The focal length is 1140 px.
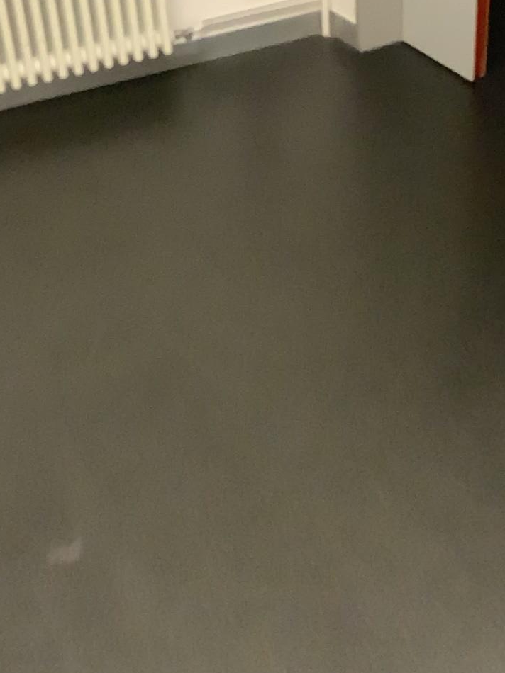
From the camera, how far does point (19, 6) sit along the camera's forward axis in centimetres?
305

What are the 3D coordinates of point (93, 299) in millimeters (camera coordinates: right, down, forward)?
(-344, -81, 2476)

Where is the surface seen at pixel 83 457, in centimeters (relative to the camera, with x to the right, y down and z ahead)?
(-30, 22, 208)

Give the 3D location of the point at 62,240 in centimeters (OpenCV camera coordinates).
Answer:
(-45, -23, 267)

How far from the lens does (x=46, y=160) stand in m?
3.01

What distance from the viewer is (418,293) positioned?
7.89 feet

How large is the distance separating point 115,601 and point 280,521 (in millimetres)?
300

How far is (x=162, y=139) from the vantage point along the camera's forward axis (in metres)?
3.07

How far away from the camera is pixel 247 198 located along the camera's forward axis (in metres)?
2.78

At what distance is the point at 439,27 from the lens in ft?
10.7

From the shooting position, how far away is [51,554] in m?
1.90

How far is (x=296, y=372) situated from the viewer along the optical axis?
223 centimetres

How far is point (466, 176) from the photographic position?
2775 mm
